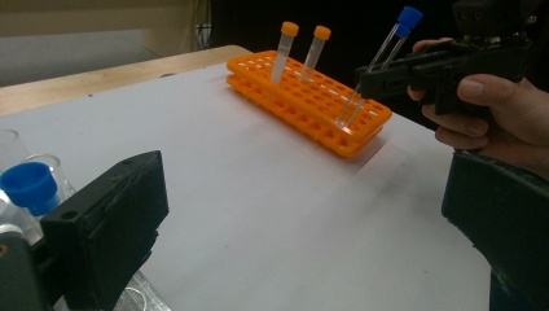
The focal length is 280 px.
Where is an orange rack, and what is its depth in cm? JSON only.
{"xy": [310, 97], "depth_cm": 39.6}
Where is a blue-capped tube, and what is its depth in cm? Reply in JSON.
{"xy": [29, 188], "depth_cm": 10.6}
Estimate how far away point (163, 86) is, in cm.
42.9
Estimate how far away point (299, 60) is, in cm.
126.8
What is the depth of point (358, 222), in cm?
29.8
